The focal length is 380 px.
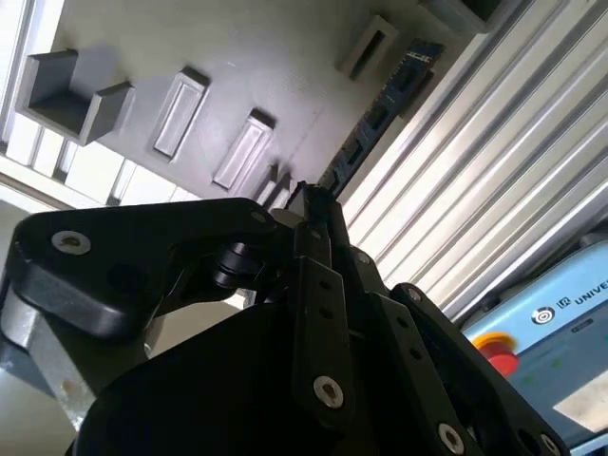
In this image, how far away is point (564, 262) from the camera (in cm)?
27.6

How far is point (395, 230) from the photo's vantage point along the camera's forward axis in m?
0.291

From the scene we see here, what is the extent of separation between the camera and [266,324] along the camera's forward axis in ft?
0.268

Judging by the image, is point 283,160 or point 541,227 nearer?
point 283,160

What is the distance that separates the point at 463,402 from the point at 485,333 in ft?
0.793

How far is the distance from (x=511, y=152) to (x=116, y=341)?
10.74 inches

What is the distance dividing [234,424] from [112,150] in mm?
240

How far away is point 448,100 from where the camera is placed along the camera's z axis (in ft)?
0.795

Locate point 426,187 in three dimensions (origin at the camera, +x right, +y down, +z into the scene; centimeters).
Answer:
(9.0, -2.9, 27.3)

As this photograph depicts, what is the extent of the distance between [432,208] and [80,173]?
0.258 meters

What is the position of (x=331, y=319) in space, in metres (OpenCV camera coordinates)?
(0.006, 0.020, 0.081)

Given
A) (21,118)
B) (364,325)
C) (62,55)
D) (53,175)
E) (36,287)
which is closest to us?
(36,287)

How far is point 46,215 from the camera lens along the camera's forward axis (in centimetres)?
7.4

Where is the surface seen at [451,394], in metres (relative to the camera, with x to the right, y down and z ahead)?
(0.037, 0.042, 0.094)

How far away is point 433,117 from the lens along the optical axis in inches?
9.77

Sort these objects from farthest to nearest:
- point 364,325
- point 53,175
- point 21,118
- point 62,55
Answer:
point 53,175, point 21,118, point 62,55, point 364,325

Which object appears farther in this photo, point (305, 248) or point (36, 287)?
point (305, 248)

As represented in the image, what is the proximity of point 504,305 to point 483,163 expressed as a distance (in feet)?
0.379

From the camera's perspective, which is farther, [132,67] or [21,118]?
[21,118]

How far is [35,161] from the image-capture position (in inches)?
10.34

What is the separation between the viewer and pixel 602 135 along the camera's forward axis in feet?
0.832

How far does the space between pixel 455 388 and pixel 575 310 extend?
264mm

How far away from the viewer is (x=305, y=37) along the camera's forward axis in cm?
21.9
